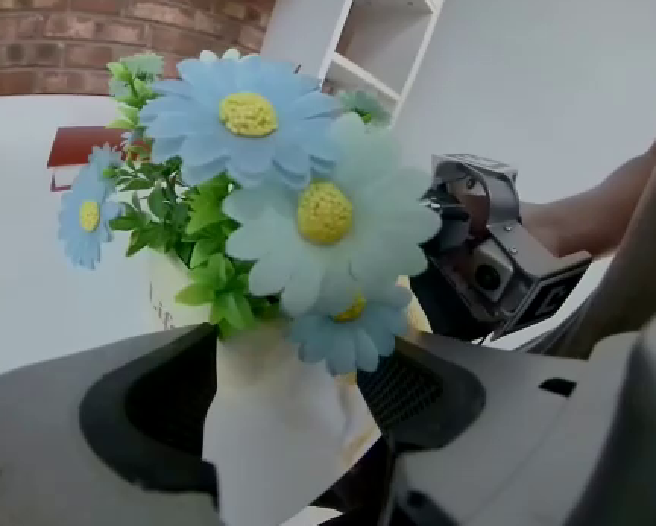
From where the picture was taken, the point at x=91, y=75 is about 210 mm away.
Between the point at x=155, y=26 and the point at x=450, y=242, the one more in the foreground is the point at x=450, y=242.
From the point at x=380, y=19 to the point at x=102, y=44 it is 688 mm.
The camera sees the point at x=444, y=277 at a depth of 176 mm.
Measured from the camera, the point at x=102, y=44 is 182 mm away.
